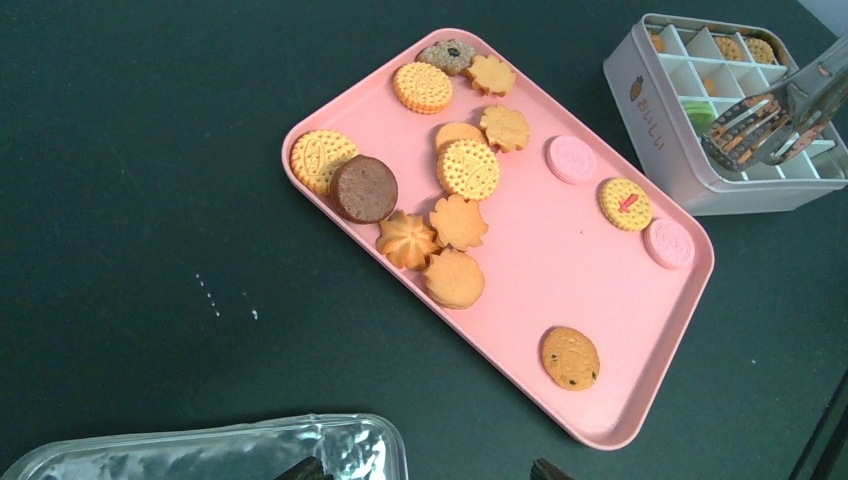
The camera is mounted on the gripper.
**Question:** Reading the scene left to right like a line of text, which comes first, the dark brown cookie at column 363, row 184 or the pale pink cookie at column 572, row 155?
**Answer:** The dark brown cookie.

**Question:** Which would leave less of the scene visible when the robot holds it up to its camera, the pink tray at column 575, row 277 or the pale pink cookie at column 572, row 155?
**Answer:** The pink tray.

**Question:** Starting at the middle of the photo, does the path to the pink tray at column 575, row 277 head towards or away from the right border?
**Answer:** Towards.

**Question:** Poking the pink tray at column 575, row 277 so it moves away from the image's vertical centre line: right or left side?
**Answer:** Left.

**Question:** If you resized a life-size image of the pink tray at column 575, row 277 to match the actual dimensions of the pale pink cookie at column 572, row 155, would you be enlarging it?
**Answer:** No.

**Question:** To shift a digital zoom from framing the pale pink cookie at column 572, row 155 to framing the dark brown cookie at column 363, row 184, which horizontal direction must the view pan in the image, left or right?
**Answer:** Left.

